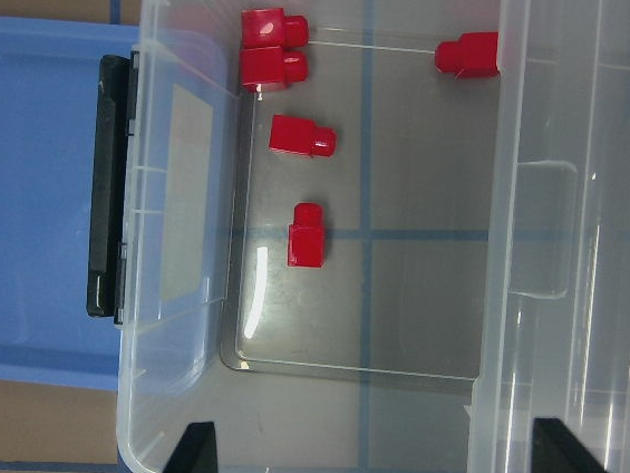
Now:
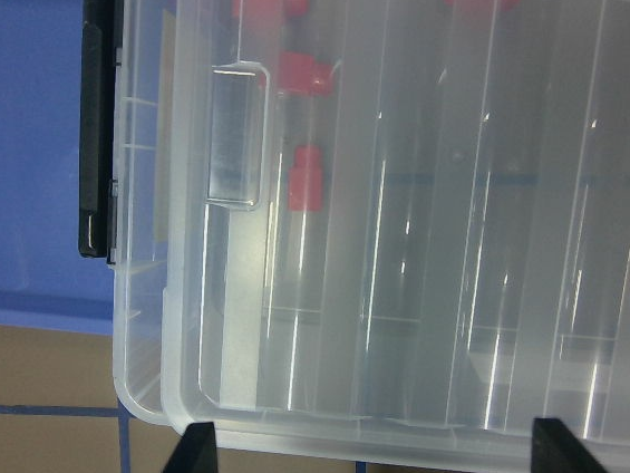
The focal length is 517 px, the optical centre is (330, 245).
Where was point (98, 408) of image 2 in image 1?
[98, 465]
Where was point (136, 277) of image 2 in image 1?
[142, 336]
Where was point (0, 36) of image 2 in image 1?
[15, 101]
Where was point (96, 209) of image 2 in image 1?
[105, 270]
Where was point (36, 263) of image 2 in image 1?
[40, 318]
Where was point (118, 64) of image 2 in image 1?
[131, 134]
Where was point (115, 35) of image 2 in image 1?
[128, 107]
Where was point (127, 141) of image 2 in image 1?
[137, 206]
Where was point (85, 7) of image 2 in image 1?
[100, 82]
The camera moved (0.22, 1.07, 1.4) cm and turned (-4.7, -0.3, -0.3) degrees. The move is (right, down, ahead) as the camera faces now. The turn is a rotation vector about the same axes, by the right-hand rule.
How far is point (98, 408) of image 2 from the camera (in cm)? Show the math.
Match in image 1: (98, 465)
Lens distortion: small
Without the rotation = (98, 465) rotated by (4.7, 0.3, 0.3) degrees = (107, 415)
Parallax in x = 107 − 98 = 9 px, too small to triangulate
Depth ≈ 50.9 cm
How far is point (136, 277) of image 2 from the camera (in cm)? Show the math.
Match in image 1: (142, 336)
Lens distortion: small
Without the rotation = (142, 336) rotated by (4.7, 0.3, 0.3) degrees = (147, 292)
Parallax in y = 292 − 277 = 15 px
Pixels from centre = 292 − 245 = 47 px
Depth = (focal length × move down − pixels from centre × move ahead) ÷ parallax = (517 × 1.07 − 47 × 1.4) ÷ 15 = (553.19 − 65.8) ÷ 15 = 487.39 ÷ 15 = 32.5 cm
